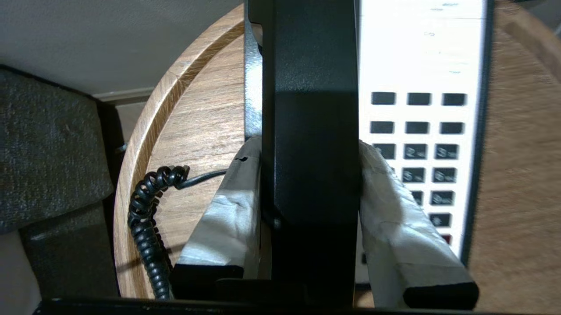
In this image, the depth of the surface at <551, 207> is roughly 233 mm.
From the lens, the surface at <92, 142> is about 642 mm away.
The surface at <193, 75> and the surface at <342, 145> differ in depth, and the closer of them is the surface at <342, 145>.
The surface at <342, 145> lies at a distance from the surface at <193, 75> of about 164 mm.
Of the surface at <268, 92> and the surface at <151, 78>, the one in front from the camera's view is the surface at <268, 92>.
